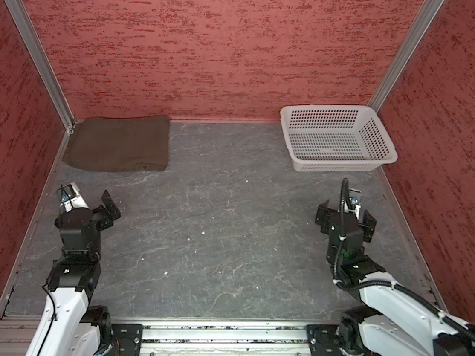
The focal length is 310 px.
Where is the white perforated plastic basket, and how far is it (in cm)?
(352, 137), 118.1 cm
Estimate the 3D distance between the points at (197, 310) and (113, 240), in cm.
31.7
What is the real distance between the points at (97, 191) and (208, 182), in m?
0.374
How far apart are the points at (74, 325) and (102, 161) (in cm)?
60.3
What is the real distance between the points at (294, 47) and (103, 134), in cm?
76.7
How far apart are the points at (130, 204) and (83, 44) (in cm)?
54.6
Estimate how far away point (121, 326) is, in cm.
76.9
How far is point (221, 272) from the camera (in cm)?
86.8
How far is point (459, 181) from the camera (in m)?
0.814
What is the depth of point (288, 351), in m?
0.746
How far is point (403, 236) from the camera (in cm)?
98.0
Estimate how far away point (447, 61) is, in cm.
86.4
